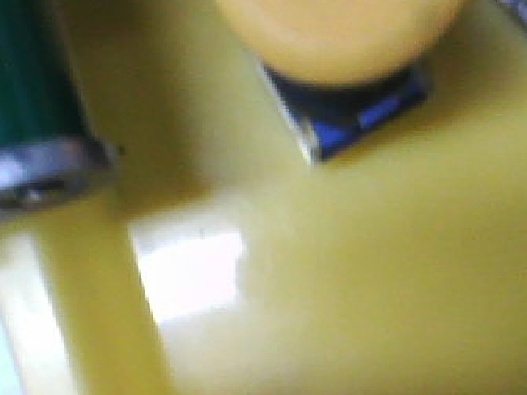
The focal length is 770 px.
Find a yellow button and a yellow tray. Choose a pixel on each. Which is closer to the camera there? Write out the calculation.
Yellow button: at (333, 11), depth: about 10.8 cm
Yellow tray: at (524, 264), depth: about 18.2 cm
Depths: 10.8 < 18.2
Closer: yellow button
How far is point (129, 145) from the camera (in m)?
0.189
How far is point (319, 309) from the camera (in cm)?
18.7
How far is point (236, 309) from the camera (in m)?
0.188
